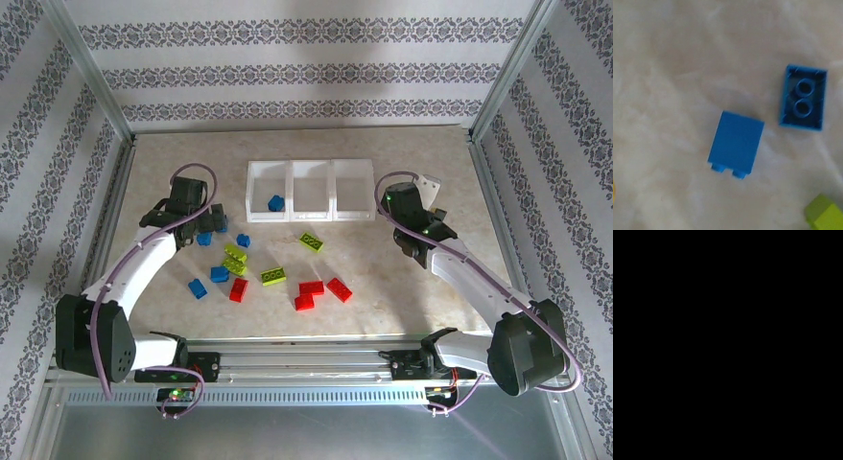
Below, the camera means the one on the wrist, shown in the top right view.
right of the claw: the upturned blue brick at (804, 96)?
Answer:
Yep
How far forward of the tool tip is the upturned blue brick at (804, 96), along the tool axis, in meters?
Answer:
0.115
